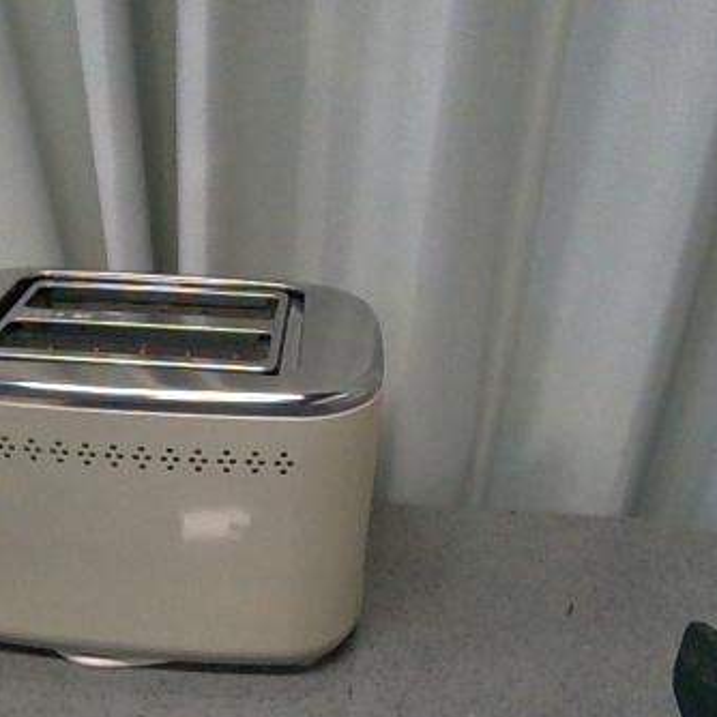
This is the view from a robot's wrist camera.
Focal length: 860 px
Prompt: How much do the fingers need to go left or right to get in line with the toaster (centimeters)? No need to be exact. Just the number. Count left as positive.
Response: 5

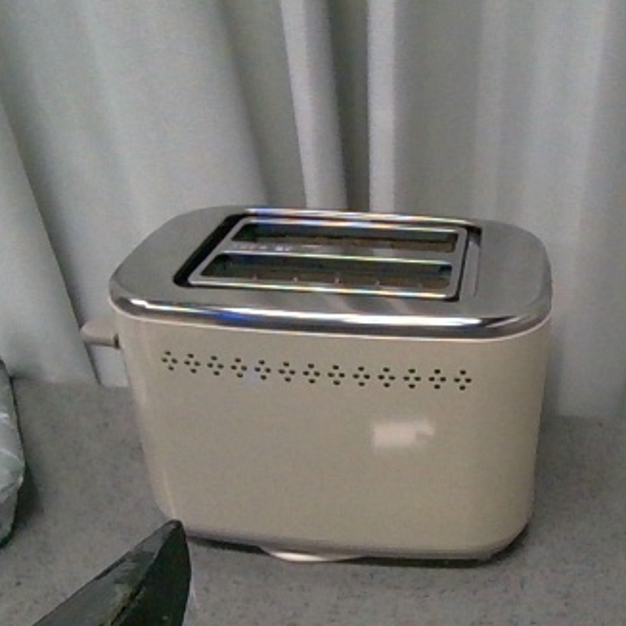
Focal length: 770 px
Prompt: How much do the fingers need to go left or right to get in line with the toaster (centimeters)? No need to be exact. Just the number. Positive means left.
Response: 6

